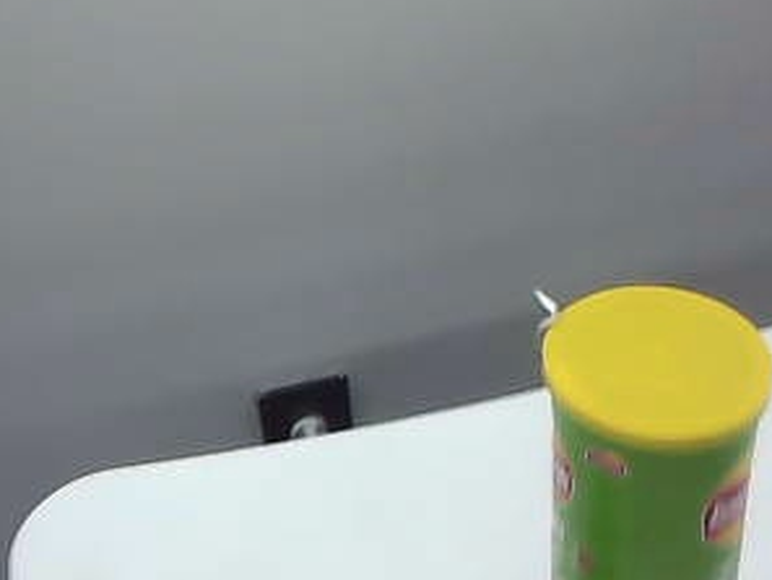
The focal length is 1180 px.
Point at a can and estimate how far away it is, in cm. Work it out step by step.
Position in the image: (658, 373)
Edges: (554, 538), (739, 538)
Apparent size = 739 - 554 = 185 px
Actual size ≈ 6.2 cm
Distance = focal length × actual size / apparent size = 1180 × 6.2 / 185 = 39.5 cm
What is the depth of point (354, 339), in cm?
106.9
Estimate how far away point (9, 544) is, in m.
1.105
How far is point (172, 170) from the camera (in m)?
0.927
